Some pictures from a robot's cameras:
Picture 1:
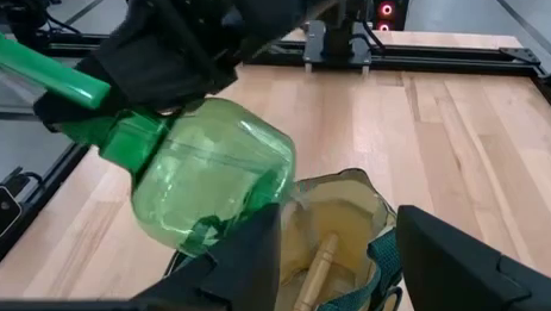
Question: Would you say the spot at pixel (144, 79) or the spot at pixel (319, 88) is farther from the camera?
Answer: the spot at pixel (319, 88)

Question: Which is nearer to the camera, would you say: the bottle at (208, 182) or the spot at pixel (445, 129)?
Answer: the bottle at (208, 182)

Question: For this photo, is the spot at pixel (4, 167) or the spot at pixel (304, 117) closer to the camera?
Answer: the spot at pixel (304, 117)

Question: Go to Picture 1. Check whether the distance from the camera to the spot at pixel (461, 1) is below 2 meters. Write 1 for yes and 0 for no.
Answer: 0

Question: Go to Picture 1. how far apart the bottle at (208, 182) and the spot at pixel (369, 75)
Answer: 0.580 meters

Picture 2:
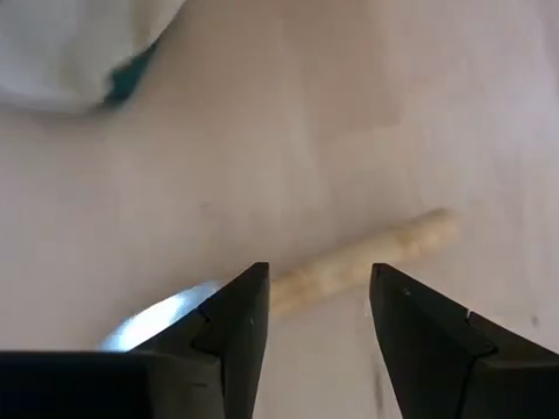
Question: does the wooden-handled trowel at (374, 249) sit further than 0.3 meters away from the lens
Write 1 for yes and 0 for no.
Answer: 0

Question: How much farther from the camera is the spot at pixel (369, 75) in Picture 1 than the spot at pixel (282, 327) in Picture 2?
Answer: 0.514 meters

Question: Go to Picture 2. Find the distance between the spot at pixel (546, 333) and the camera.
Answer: 0.196 meters

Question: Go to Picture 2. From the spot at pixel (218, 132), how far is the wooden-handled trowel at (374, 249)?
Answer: 0.095 meters

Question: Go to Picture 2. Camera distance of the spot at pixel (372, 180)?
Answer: 0.190 meters

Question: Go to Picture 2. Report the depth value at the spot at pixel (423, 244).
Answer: 0.188 meters

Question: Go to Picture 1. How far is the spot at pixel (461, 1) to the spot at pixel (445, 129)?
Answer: 3.375 meters

